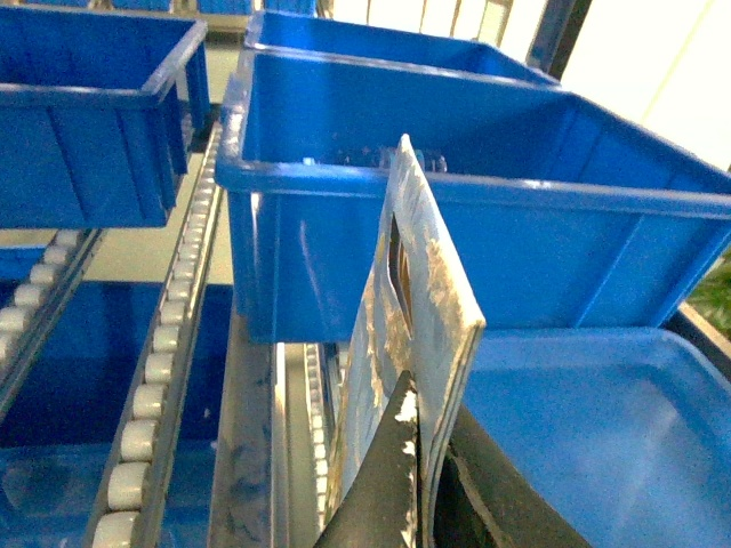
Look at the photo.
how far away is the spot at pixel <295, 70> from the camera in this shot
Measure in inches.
22.5 inches

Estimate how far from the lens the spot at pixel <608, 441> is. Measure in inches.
15.4 inches

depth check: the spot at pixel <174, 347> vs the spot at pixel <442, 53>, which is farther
The spot at pixel <442, 53>

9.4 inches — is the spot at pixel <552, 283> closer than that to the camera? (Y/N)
N

